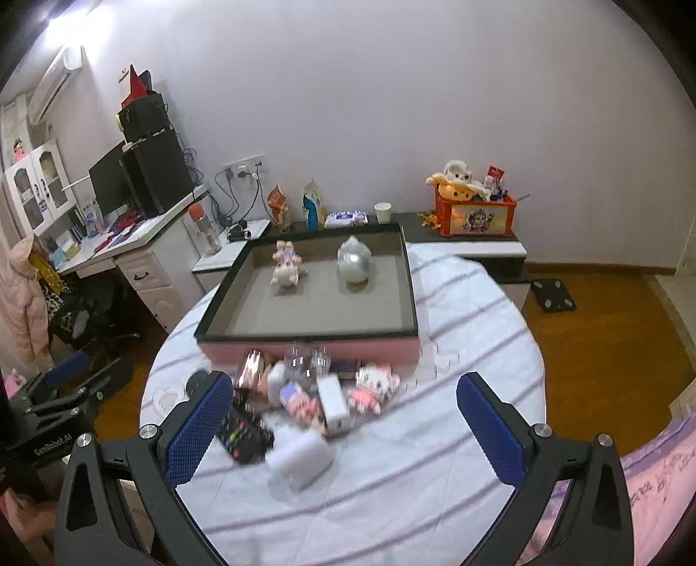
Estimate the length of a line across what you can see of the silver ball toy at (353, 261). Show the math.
Actual size ≈ 5.0 cm
Opposite edges: (337, 261), (370, 261)
Size in pixels = 370 - 337 = 33 px
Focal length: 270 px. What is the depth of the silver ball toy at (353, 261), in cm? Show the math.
Depth = focal length × actual size / size in pixels = 270 × 5.0 / 33 = 40.9 cm
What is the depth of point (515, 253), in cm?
89.2
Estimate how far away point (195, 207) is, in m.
1.010
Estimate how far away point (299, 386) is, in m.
0.274
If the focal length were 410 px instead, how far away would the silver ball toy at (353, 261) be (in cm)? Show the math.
Depth = focal length × actual size / size in pixels = 410 × 5.0 / 33 = 62.1 cm
